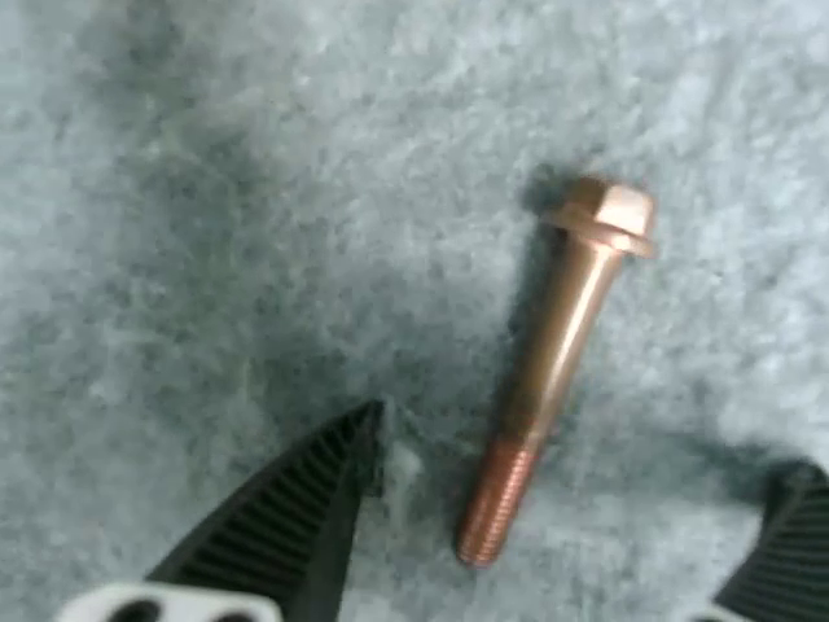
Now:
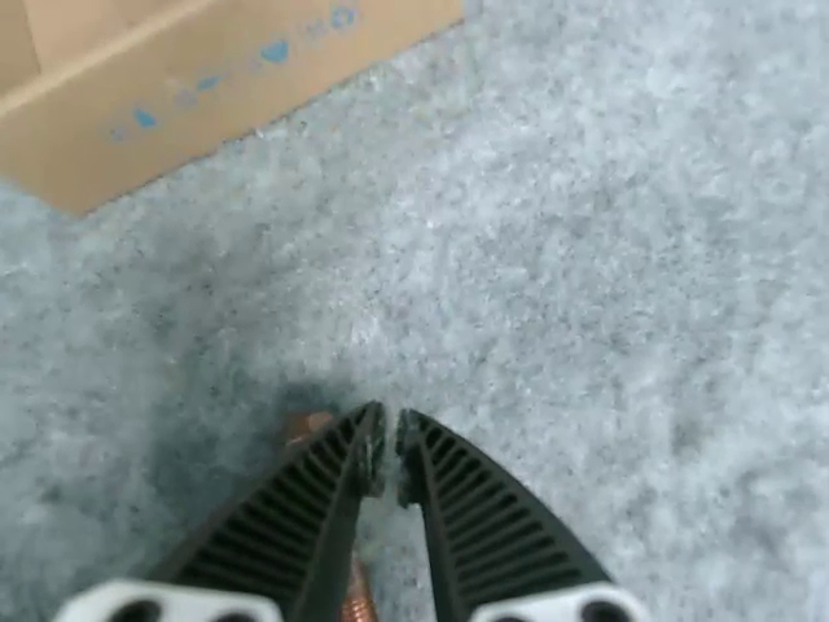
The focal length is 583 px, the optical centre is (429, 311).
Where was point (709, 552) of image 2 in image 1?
out of view
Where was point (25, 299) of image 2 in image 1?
out of view
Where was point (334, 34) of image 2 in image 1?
out of view
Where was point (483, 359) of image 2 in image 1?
[772, 282]
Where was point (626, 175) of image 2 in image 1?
out of view
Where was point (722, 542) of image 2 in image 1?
out of view
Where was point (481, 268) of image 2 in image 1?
[790, 115]
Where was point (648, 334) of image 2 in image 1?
out of view
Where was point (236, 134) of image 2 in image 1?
out of view
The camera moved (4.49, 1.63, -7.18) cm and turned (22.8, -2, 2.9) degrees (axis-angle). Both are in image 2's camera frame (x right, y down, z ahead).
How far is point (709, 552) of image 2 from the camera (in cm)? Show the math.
Same point in image 1: out of view, so can't triangulate
Estimated depth ≈ 14.0 cm
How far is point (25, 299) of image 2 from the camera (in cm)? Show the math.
Same point in image 1: out of view, so can't triangulate
Estimated depth ≈ 19.2 cm
